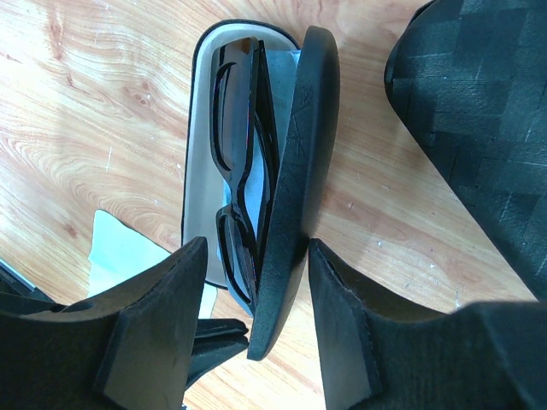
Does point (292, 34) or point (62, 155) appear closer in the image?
point (292, 34)

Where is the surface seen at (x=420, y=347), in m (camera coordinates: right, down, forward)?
(0.021, 0.020, 0.046)

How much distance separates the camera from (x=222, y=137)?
0.17 meters

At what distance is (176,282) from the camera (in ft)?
0.33

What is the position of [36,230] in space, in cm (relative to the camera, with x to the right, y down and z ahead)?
(-24.7, 2.9, 34.7)

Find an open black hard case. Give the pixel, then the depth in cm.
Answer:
(195, 172), 19.8 cm

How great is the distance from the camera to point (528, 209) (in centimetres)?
12.1

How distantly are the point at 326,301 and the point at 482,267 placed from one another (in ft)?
0.37

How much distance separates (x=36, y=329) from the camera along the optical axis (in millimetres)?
43

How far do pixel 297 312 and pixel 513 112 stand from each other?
0.17 m

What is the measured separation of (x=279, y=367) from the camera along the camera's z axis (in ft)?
0.83

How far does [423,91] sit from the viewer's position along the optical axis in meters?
0.13

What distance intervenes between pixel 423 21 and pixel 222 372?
28.5 cm

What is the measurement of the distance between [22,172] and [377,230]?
33.9 centimetres

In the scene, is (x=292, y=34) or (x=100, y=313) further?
(x=292, y=34)

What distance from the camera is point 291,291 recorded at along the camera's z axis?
0.15 metres

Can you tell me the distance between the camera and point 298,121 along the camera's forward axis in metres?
0.11

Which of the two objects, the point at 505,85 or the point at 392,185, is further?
the point at 392,185

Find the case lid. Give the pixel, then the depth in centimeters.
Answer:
(295, 145), 11.4 centimeters
